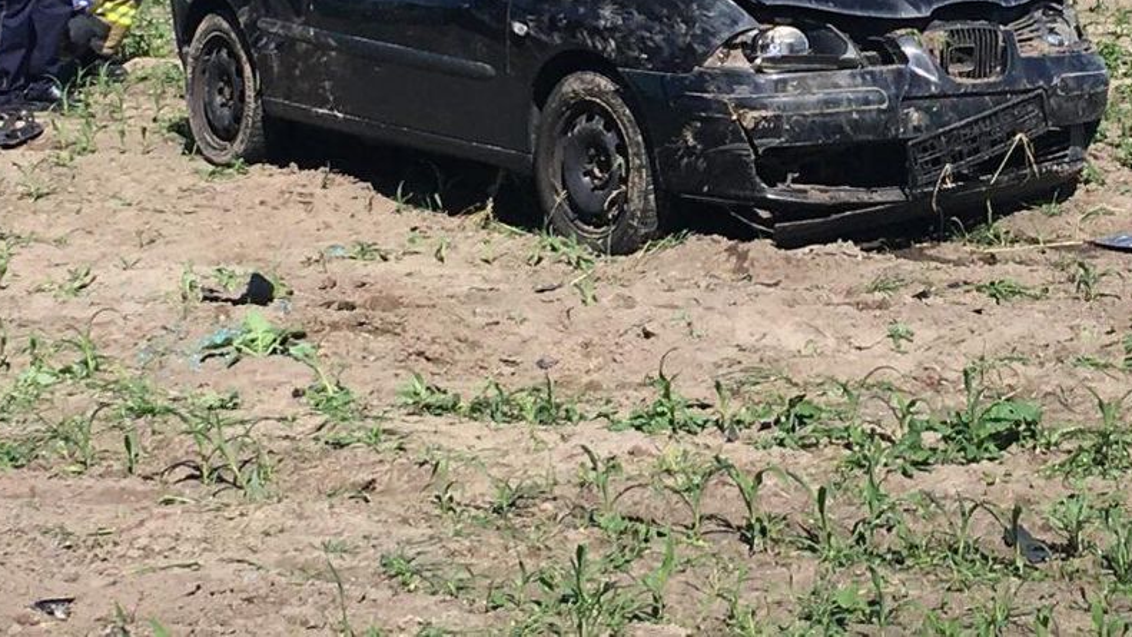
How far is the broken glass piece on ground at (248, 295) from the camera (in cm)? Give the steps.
Opposite edges: (199, 287), (276, 289)
Physical span ≈ 23.0 cm
Span in pixels = √((276 - 199)² + (289 - 287)²) = 77 px
Focal length ≈ 2490 px
Distance = focal length · physical span / span in pixels = 2490 · 23.0 / 77 = 743.8 cm
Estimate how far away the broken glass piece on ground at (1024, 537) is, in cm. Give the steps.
Opposite edges: (1012, 510), (1051, 558)
Physical span ≈ 13.0 cm
Span in pixels = √((1051 - 1012)² + (558 - 510)²) = 62 px
Distance = focal length · physical span / span in pixels = 2490 · 13.0 / 62 = 522.1 cm
